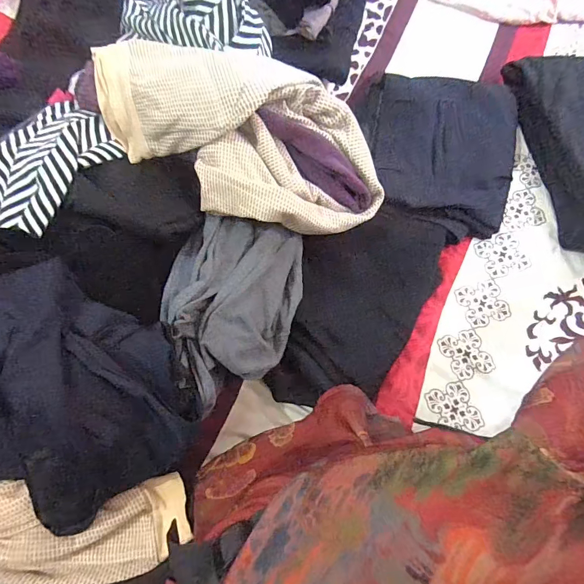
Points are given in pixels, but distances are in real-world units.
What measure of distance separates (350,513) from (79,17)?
84.4 centimetres

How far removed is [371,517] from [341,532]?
0.060 ft

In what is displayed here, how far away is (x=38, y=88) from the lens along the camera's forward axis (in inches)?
25.78

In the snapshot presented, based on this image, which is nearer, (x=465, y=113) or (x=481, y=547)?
(x=481, y=547)

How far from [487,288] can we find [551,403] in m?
0.380

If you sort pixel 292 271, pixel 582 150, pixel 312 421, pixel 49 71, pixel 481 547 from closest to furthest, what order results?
pixel 481 547 → pixel 312 421 → pixel 292 271 → pixel 582 150 → pixel 49 71

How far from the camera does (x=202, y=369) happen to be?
462 millimetres

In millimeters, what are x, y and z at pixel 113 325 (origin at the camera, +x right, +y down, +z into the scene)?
(-190, 35, 415)

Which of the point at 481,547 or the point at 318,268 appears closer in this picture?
the point at 481,547

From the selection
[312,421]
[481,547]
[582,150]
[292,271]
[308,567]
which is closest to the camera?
[481,547]

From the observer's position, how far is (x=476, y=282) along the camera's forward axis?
598 millimetres

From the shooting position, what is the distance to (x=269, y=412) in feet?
1.846

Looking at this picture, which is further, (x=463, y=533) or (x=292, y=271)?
(x=292, y=271)

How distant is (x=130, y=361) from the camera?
0.417 metres

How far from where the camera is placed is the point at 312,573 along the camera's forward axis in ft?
0.680

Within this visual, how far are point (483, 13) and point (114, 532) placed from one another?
102.3cm

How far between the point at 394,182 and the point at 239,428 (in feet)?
1.434

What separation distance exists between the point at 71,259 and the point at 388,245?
417 millimetres

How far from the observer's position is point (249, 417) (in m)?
0.559

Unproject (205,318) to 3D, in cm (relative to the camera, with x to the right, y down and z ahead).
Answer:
(-10.2, 3.1, 45.7)

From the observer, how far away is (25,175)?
48.2cm

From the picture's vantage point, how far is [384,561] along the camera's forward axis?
0.659ft

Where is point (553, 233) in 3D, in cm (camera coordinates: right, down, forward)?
(41.4, -9.3, 61.5)
